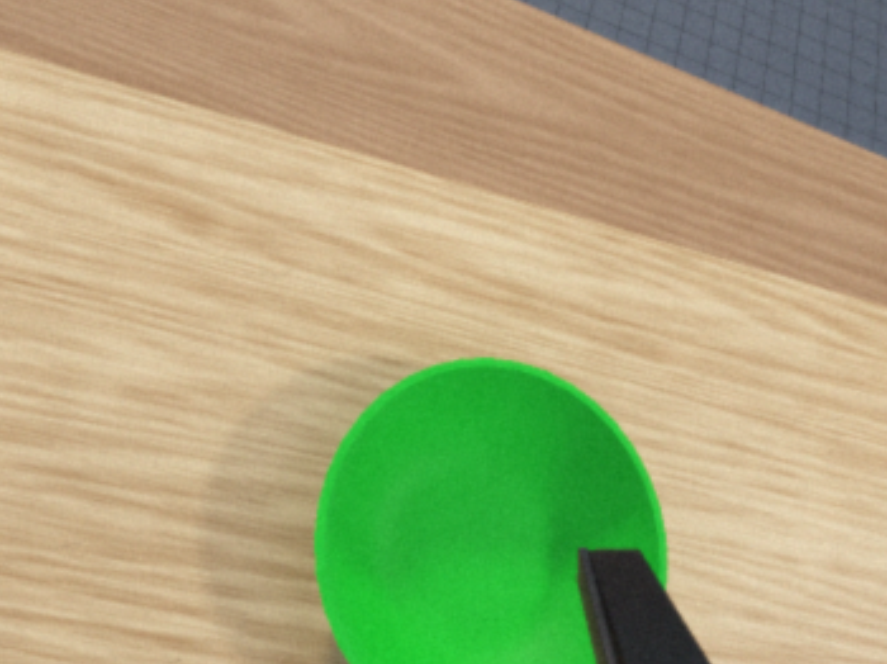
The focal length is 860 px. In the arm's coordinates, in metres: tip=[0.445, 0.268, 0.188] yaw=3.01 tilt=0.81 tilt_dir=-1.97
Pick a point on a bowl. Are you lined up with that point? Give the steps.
Bowl: pixel (480, 548)
Spot straight below the gripper: (196, 608)
Offset right in the picture ≈ 0.091 m
Offset up in the picture ≈ 0.016 m
Picture right, in the arm's axes = (cos(yaw), sin(yaw)) = (cos(3.01), sin(3.01)) = (-0.991, 0.131)
Picture up, in the arm's axes = (-sin(yaw), cos(yaw)) = (-0.131, -0.991)
Move = offset right · picture right + offset up · picture up = 0.091 · (-0.991, 0.131) + 0.016 · (-0.131, -0.991) = (-0.092, -0.004) m
New position = tip + move = (0.445, 0.268) + (-0.092, -0.004) = (0.353, 0.264) m
Length of the move = √((-0.092)² + (-0.004)²) = 0.092 m
Lined up (within 0.02 m)? 0.092 ≥ 0.02, so no
